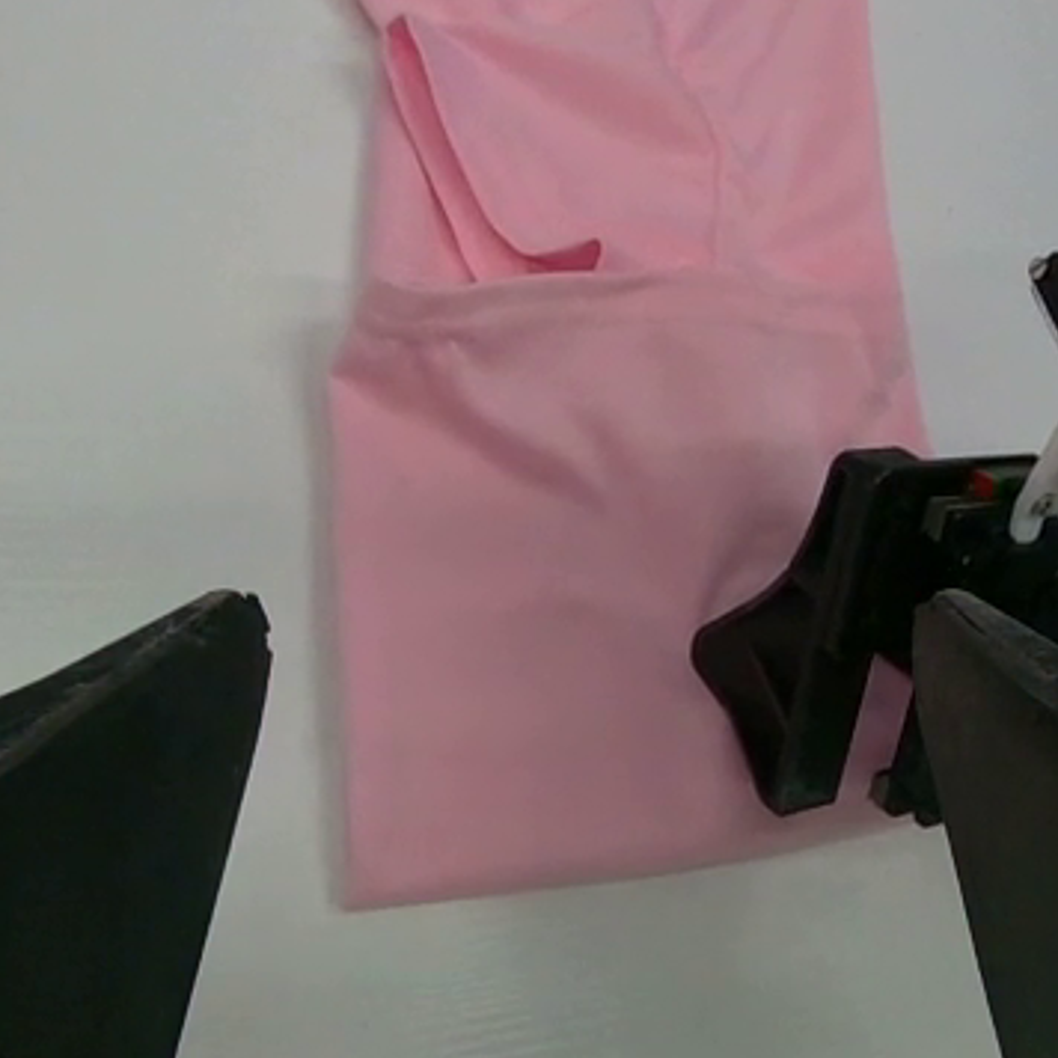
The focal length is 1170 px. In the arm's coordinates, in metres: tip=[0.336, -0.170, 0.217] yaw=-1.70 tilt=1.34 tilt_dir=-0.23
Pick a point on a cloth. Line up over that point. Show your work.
Cloth: pixel (625, 331)
Where the gripper would land: (332, 834)
Gap right in the picture ≈ 0.080 m
Gap up in the picture ≈ 0.169 m
Picture right, in the arm's axes = (cos(yaw), sin(yaw)) = (cos(-1.70), sin(-1.70)) = (-0.129, -0.992)
Picture up, in the arm's axes = (-sin(yaw), cos(yaw)) = (0.992, -0.129)
Move = gap right × picture right + gap up × picture up = 0.080 × (-0.129, -0.992) + 0.169 × (0.992, -0.129) = (0.157, -0.101) m
Target = tip + move = (0.336, -0.170) + (0.157, -0.101) = (0.493, -0.271) m
Length of the move = √(0.157² + (-0.101)²) = 0.187 m
Lined up to begin with (within 0.02 m)? 0.187 ≥ 0.02, so no
